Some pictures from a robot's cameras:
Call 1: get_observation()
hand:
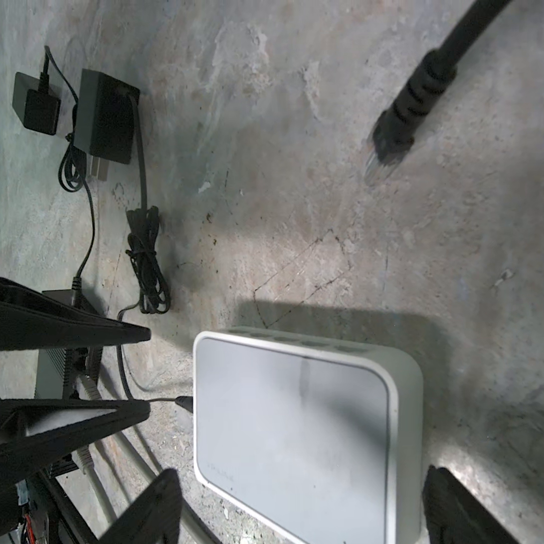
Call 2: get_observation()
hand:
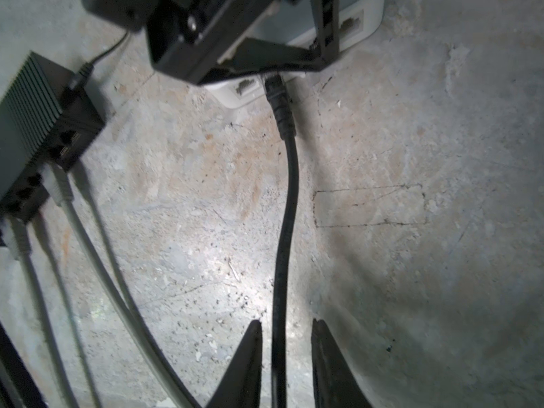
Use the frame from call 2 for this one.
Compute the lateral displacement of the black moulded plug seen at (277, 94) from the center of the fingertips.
3 mm left
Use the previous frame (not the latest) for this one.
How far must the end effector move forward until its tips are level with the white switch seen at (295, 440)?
25 mm
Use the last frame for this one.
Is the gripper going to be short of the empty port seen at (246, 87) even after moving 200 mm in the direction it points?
No
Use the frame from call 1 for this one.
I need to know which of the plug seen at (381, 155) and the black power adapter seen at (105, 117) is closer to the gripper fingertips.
The plug
